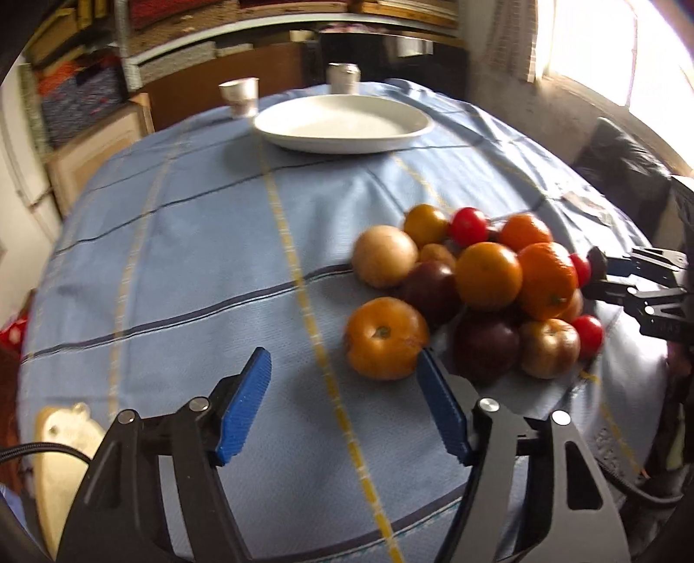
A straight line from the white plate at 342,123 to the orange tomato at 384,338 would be 38 centimeters long.
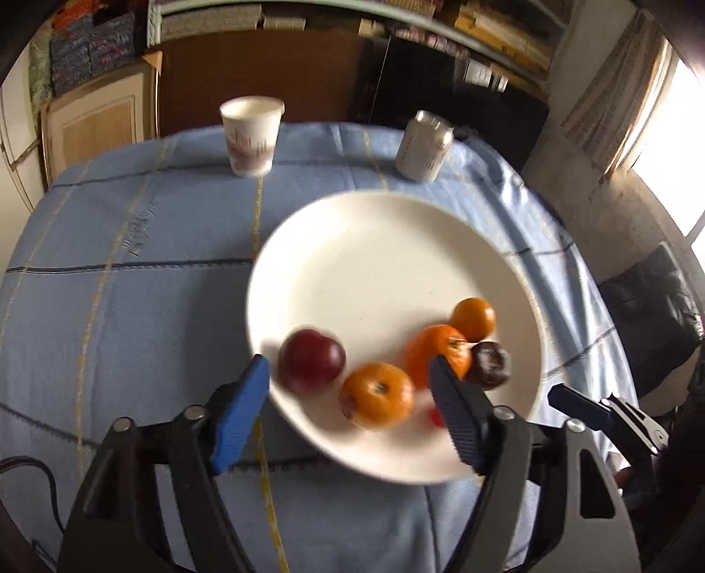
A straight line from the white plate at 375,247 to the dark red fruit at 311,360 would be 14 centimeters long.
